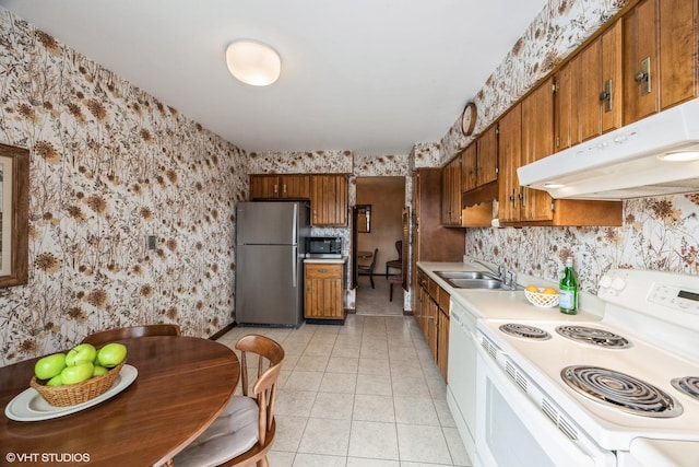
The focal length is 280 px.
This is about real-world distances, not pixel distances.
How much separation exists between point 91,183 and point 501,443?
270 cm

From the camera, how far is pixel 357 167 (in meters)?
4.40

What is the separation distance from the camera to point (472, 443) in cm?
152

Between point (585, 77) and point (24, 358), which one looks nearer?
point (585, 77)

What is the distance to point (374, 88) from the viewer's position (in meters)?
2.21

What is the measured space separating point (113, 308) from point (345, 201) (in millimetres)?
2790

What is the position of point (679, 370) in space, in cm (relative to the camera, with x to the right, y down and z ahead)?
(110, 46, 93)

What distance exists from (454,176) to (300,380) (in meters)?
2.50

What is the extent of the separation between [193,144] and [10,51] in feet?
4.86

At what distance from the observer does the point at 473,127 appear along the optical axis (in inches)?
91.8

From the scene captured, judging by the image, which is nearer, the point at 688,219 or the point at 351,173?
the point at 688,219

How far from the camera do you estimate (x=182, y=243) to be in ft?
9.05

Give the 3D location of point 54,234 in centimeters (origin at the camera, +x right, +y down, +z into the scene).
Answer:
(-172, 1, 163)

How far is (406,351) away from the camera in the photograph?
9.85 feet

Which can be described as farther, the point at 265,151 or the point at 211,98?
the point at 265,151

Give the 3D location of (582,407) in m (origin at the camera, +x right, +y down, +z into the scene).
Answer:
(0.61, 0.45, 0.73)

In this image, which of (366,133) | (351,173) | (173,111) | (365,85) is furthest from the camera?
(351,173)

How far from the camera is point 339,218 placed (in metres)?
4.03

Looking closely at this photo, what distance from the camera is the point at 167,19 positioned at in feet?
4.87

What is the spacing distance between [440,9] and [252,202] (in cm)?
294

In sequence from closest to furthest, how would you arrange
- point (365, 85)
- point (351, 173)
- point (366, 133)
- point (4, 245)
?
1. point (4, 245)
2. point (365, 85)
3. point (366, 133)
4. point (351, 173)

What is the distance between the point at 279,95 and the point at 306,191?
1794 millimetres

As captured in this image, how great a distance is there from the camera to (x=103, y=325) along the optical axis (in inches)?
76.0
